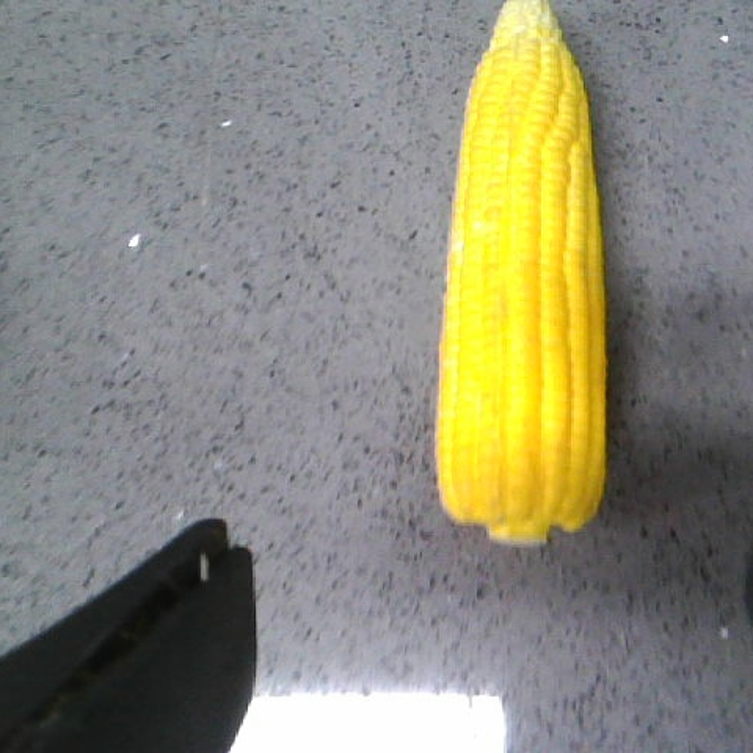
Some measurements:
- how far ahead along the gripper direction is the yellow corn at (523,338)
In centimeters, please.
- Roughly 11.3 cm.
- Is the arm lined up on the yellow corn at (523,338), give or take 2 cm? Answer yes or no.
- yes
